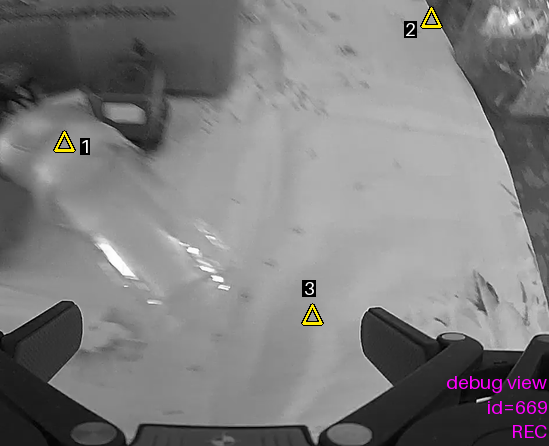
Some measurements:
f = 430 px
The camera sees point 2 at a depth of 39.0 cm.
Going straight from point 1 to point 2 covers 38.1 cm.
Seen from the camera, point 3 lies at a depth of 19.6 cm.
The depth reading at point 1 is 17.0 cm.
